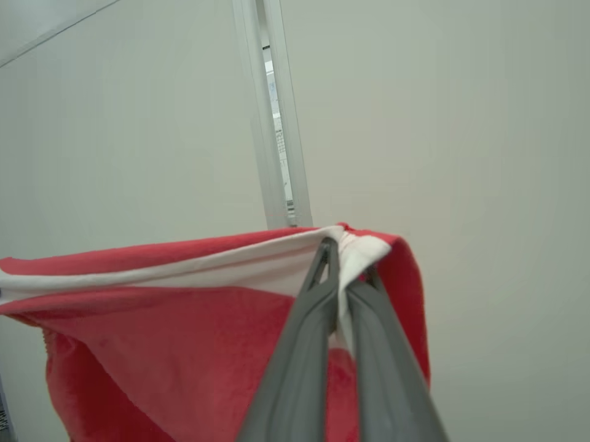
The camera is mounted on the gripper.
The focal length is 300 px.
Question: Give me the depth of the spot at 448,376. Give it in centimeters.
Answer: 44.8 centimeters

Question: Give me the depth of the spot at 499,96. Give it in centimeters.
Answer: 38.9 centimeters

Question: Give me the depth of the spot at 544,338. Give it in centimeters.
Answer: 39.4 centimeters

